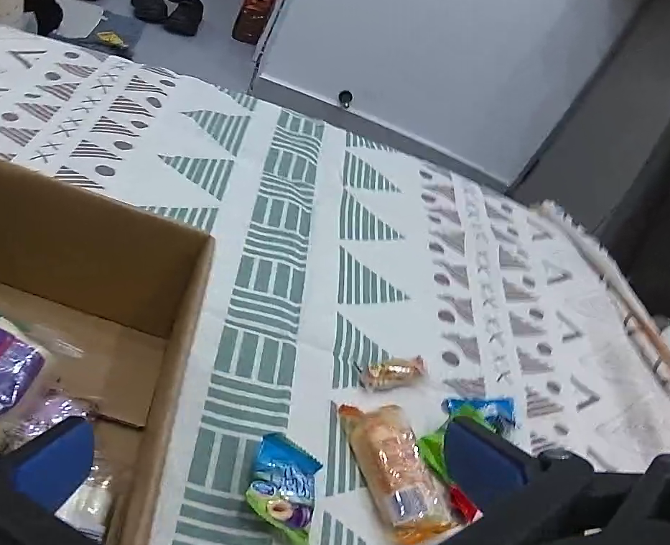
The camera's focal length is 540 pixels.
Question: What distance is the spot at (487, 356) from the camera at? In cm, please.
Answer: The spot at (487, 356) sits about 46.5 cm away.

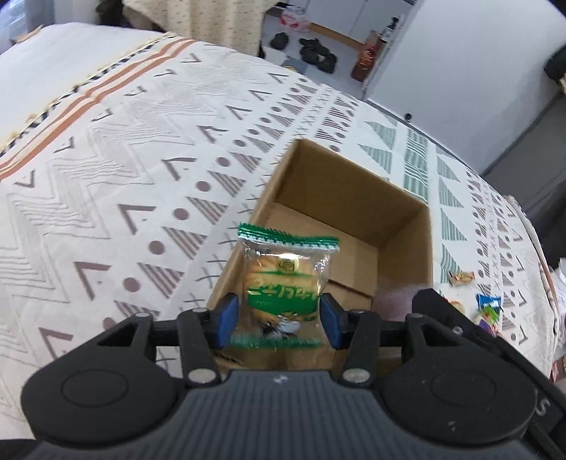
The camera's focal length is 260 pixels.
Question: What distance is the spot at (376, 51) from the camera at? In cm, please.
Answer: The spot at (376, 51) sits about 134.9 cm away.

